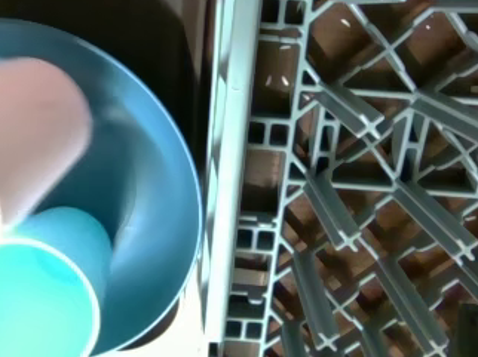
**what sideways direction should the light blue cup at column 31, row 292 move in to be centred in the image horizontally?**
right

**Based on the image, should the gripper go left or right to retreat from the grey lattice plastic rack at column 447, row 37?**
left

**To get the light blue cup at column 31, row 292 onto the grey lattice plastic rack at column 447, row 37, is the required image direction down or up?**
up

